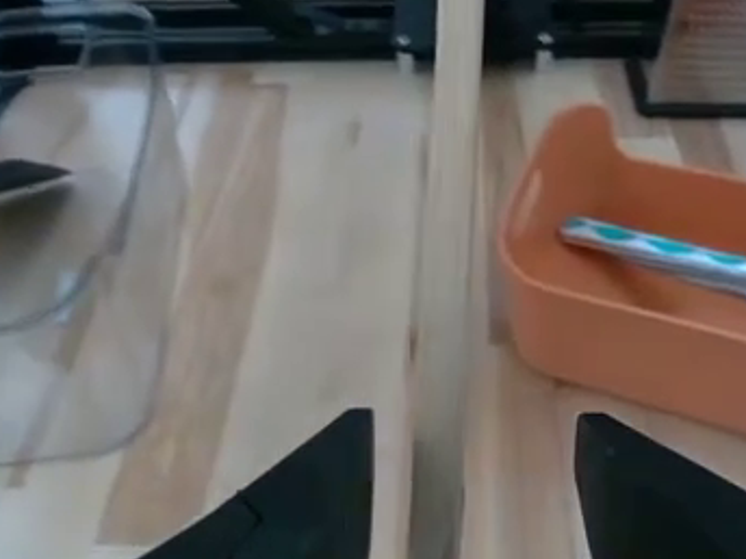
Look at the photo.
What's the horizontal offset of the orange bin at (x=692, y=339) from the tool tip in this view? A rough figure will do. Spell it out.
right one hundred two millimetres
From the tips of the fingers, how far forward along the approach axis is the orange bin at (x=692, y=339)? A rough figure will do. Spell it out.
one hundred sixty-six millimetres
